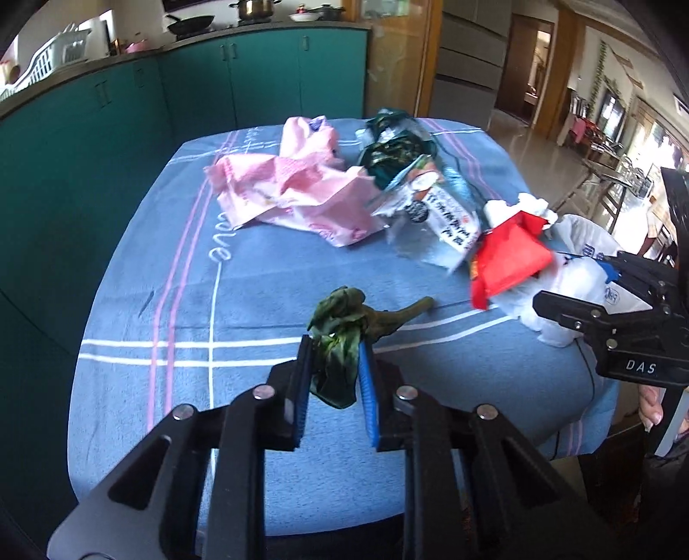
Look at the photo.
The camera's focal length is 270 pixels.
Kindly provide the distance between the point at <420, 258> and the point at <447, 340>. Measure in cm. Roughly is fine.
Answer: 7 cm
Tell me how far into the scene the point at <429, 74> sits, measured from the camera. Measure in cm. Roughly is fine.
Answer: 103 cm
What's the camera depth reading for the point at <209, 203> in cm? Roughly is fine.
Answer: 26 cm
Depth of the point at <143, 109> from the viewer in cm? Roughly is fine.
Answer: 83 cm
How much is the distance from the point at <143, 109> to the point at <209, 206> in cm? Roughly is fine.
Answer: 123 cm
